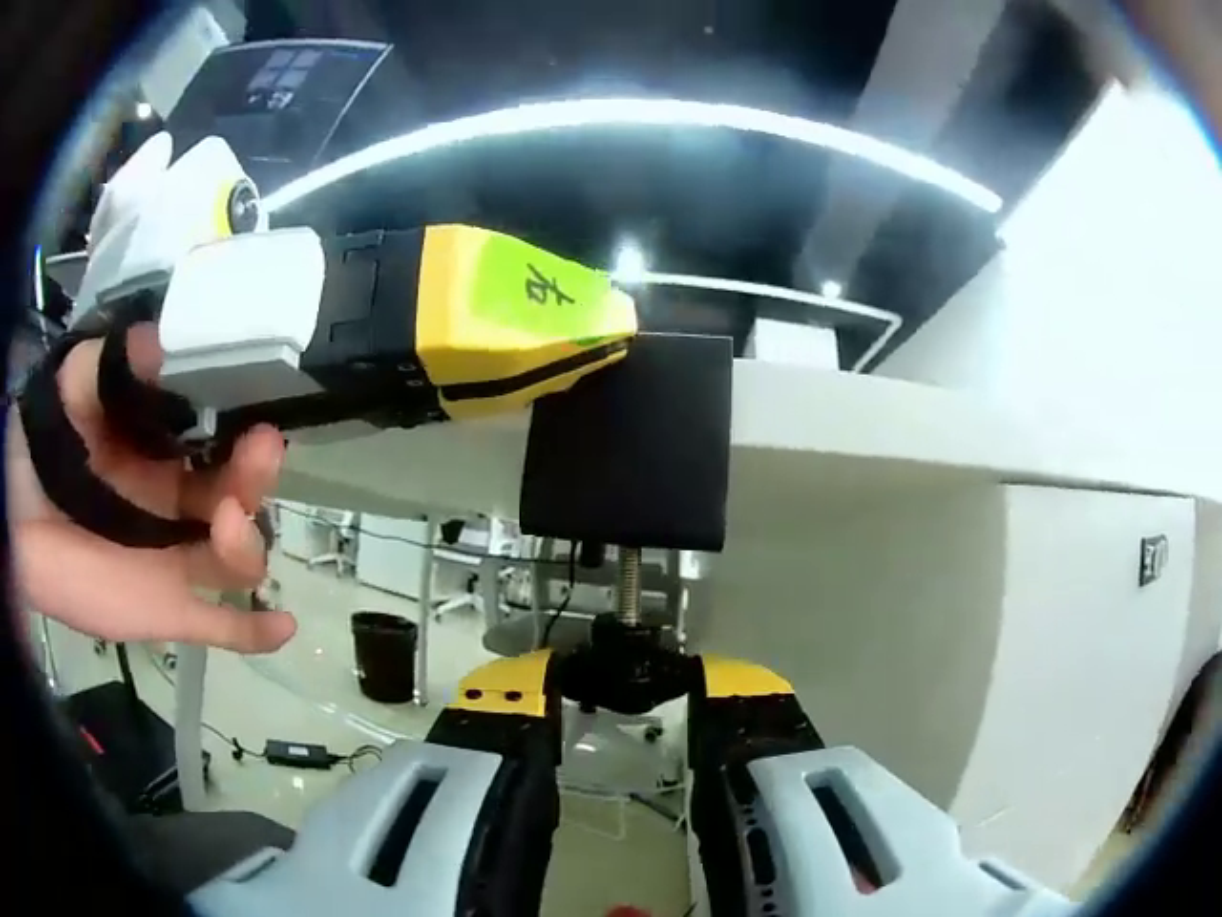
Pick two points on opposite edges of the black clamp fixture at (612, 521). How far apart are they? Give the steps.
Real size ≈ 4.8 cm
Opposite edges: (519, 515), (723, 529)
Apparent size = √((723 − 519)² + (529 − 515)²) = 204 px
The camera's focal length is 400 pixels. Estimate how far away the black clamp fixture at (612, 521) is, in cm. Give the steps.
Distance = focal length × real size ÷ apparent size = 400 × 4.8 ÷ 204 = 9.4 cm
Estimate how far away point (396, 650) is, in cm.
103.5
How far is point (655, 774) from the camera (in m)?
0.836
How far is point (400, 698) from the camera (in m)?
1.025
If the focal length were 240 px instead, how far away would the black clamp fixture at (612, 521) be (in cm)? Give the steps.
Distance = focal length × real size ÷ apparent size = 240 × 4.8 ÷ 204 = 5.6 cm
